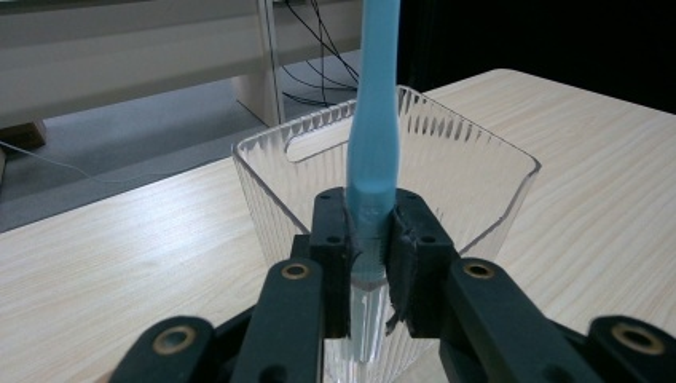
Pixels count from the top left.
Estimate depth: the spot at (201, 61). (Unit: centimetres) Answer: 139.0 cm
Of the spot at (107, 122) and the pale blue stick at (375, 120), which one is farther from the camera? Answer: the spot at (107, 122)
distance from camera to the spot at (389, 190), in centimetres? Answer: 8.9 cm
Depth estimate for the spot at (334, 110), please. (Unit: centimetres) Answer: 18.0 cm
